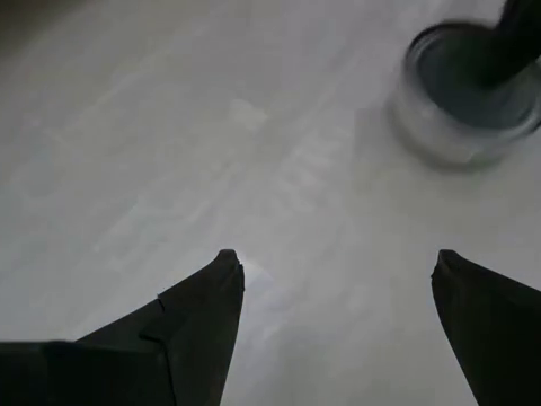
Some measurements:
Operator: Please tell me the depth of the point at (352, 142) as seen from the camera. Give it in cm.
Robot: Looks like 22.4 cm.
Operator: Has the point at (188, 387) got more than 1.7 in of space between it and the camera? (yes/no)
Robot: yes
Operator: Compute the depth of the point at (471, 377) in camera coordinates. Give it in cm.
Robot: Close to 8.1 cm.
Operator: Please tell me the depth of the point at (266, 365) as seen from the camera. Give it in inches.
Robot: It's 7.0 in away.
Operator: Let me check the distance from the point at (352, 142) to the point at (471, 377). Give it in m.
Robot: approx 0.163 m
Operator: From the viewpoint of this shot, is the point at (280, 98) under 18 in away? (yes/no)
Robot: yes
